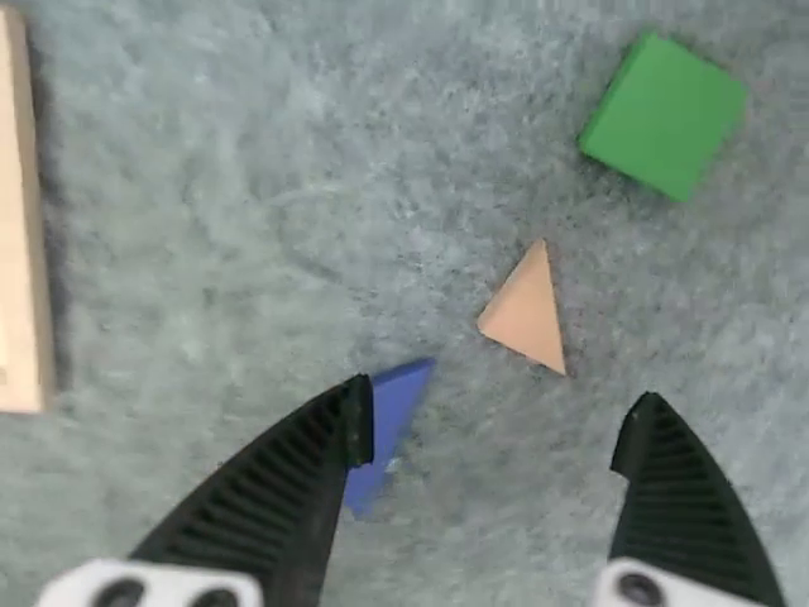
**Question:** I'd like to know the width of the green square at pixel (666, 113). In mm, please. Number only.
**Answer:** 38

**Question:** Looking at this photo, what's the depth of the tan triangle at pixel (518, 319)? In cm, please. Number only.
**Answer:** 18.6

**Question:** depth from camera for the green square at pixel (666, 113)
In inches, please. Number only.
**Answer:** 6.6

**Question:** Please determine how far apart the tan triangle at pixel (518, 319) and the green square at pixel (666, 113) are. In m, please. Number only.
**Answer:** 0.075

